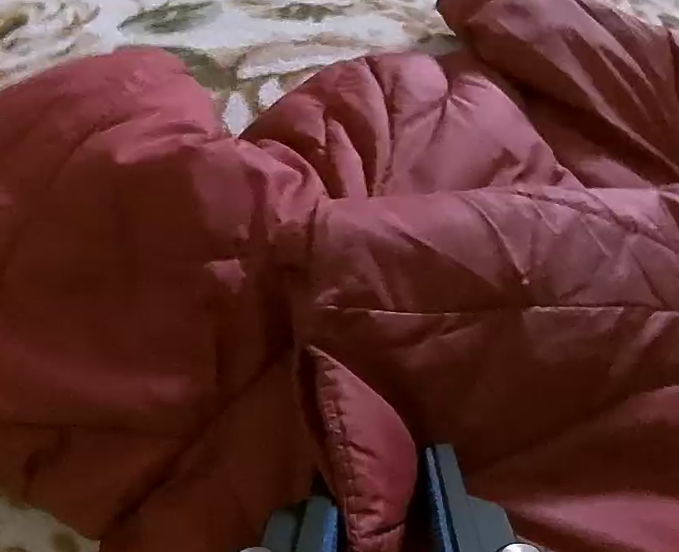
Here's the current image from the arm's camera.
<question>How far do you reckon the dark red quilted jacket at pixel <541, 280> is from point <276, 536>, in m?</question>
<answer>0.083 meters</answer>
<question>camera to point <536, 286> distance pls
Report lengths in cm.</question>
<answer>11.7 centimeters</answer>
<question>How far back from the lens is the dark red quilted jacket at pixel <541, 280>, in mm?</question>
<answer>117 millimeters</answer>
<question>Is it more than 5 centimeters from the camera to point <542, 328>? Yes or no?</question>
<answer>yes</answer>
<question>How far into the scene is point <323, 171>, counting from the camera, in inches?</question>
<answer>5.9 inches</answer>
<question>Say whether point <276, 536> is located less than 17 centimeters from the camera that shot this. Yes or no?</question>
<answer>yes</answer>
